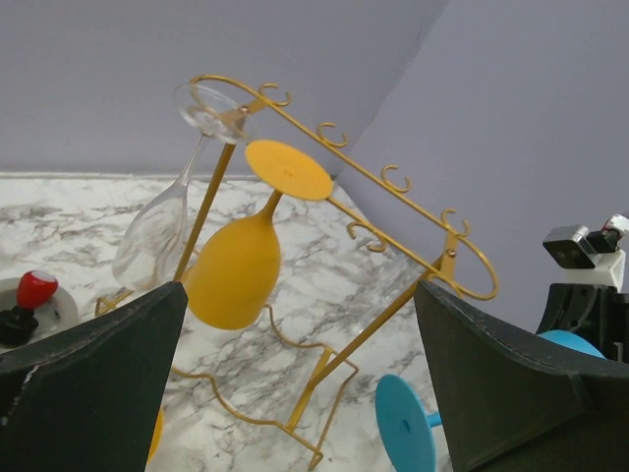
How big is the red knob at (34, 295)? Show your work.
Actual size ≈ 4.4 cm
Edge pixels: (30, 309), (43, 271)
Size in the image = √((43 - 30)² + (309 - 271)²) = 40 px
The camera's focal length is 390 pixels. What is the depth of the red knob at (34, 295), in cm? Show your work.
Depth = focal length × actual size / size in the image = 390 × 4.4 / 40 = 42.9 cm
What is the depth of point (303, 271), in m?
0.75
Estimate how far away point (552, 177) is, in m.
0.72
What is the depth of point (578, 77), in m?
0.67
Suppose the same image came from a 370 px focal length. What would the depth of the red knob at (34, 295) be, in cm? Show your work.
Depth = focal length × actual size / size in the image = 370 × 4.4 / 40 = 40.7 cm
